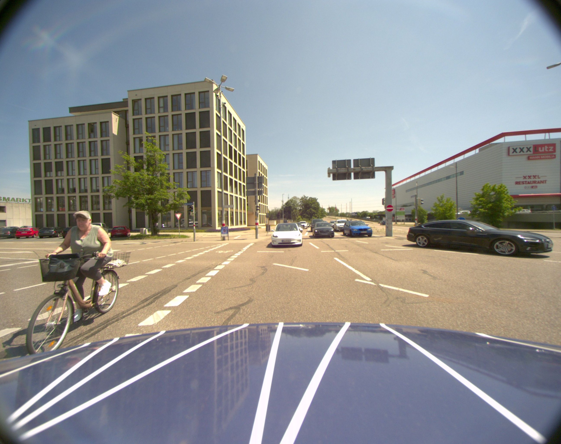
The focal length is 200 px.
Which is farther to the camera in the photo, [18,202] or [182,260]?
[18,202]

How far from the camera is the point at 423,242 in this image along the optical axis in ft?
33.0

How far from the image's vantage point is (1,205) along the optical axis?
48724mm

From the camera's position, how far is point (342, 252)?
9902mm

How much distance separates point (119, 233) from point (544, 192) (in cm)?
11507

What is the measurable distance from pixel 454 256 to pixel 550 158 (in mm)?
101104

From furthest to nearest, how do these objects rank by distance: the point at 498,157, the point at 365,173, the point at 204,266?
the point at 498,157, the point at 365,173, the point at 204,266

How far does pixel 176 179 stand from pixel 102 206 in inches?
623

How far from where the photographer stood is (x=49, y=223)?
134 feet

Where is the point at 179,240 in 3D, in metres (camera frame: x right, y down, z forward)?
(-10.25, 1.68, 19.77)

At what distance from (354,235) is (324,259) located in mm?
9926

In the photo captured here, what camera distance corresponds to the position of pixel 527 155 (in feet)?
215

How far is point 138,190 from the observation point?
73.9 ft

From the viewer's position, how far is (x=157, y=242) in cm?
1920

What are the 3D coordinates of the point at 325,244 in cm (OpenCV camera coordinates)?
(307, 137, 1368)

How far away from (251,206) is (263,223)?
7.68 metres

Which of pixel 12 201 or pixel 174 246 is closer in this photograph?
pixel 174 246

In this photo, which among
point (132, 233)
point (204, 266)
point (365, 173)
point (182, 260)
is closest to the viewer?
point (204, 266)

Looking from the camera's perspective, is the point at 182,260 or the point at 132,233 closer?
the point at 182,260

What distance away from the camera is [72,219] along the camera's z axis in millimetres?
39833

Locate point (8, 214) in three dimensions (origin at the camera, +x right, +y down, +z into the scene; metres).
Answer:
(-69.06, -2.45, 49.88)

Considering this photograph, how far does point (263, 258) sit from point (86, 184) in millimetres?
50244

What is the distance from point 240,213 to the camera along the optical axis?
154 feet
